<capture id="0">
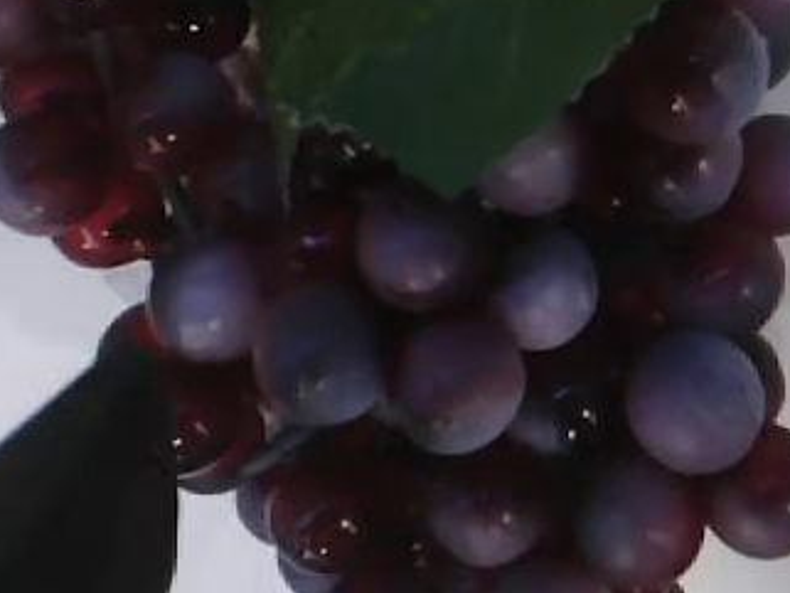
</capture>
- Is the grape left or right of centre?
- Right
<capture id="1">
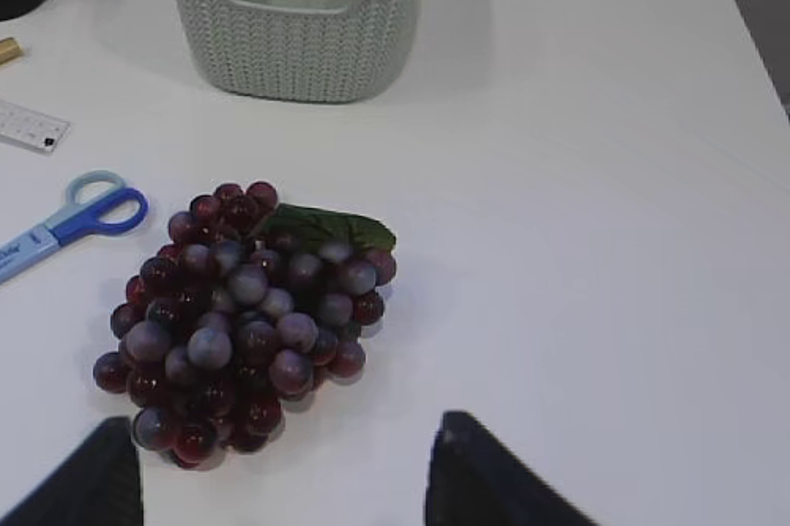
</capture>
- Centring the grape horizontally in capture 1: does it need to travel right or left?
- Right
